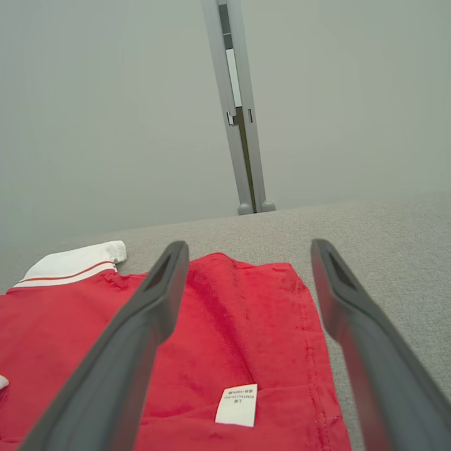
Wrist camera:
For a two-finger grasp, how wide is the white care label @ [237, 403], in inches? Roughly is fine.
1 in
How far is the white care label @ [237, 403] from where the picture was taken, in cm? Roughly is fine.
22 cm
